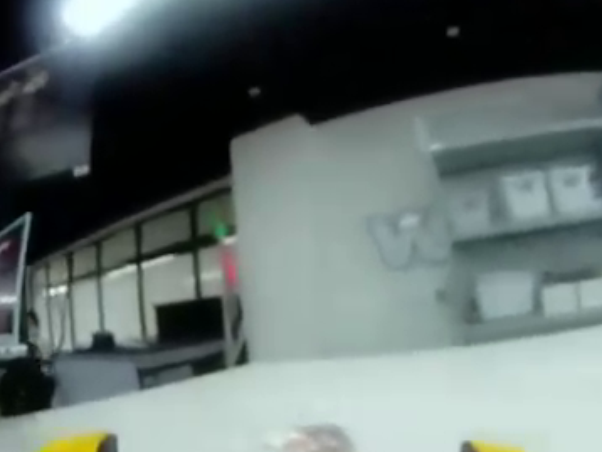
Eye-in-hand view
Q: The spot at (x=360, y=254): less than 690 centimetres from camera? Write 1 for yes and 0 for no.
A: 1
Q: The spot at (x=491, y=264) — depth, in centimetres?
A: Approx. 238.1 centimetres
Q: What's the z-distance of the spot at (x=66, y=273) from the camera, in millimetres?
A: Approx. 4782 millimetres
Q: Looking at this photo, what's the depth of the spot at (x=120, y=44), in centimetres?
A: Approx. 216.3 centimetres
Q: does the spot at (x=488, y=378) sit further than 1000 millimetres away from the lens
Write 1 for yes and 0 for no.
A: 0
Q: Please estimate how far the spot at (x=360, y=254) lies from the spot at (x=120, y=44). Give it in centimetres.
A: Approx. 251.1 centimetres
